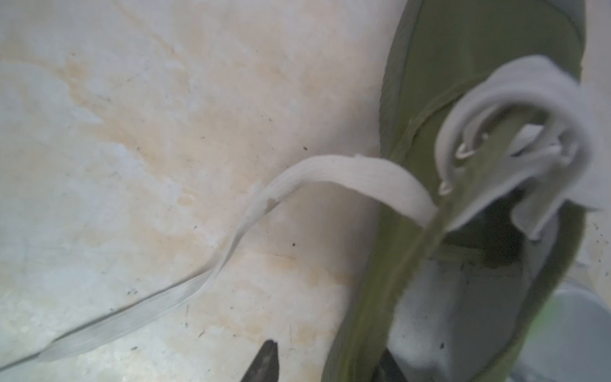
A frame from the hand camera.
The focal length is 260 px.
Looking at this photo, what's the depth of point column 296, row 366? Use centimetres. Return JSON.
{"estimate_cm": 14.2}
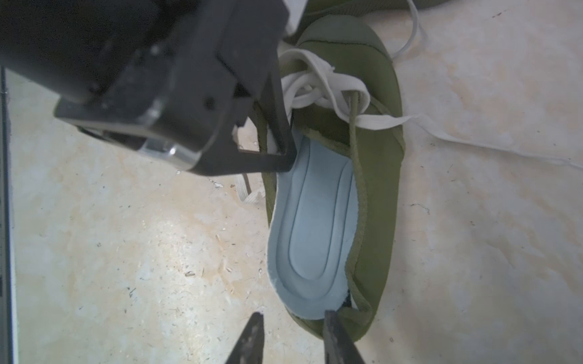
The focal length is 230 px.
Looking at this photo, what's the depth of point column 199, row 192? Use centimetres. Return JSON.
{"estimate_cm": 21.4}
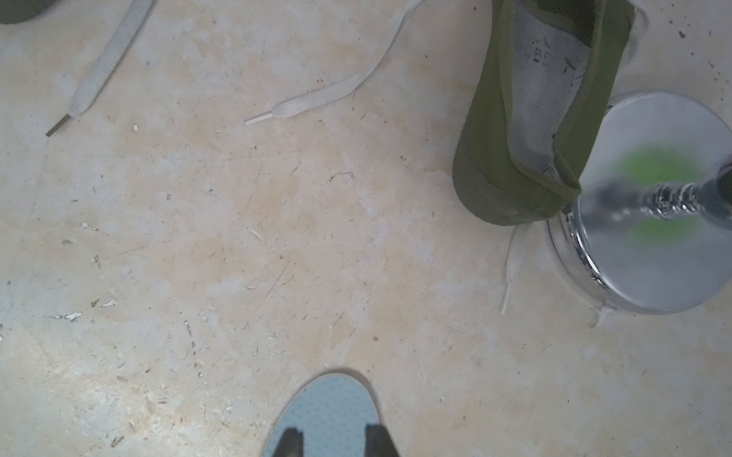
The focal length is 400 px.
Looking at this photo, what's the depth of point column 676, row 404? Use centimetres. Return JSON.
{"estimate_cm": 31.9}
